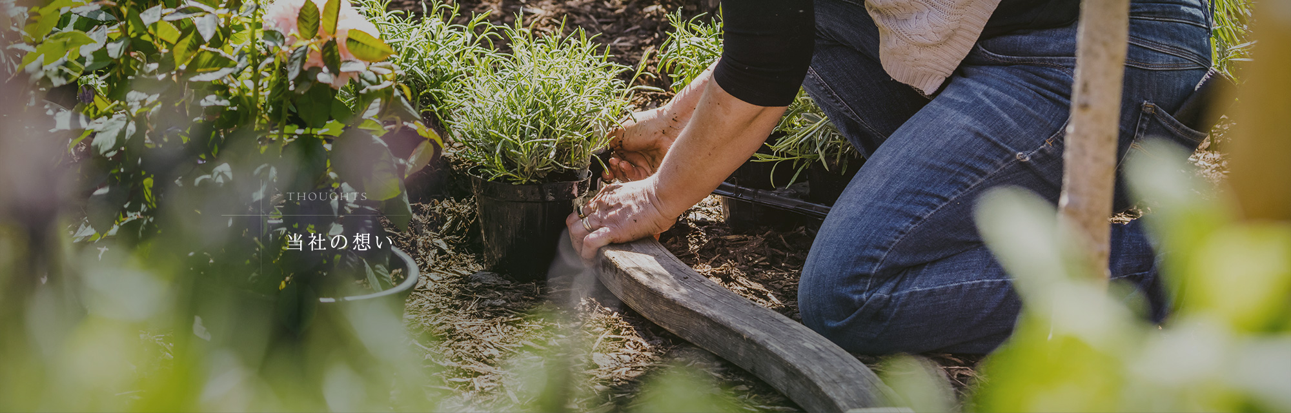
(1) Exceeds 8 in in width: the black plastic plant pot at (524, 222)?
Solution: No
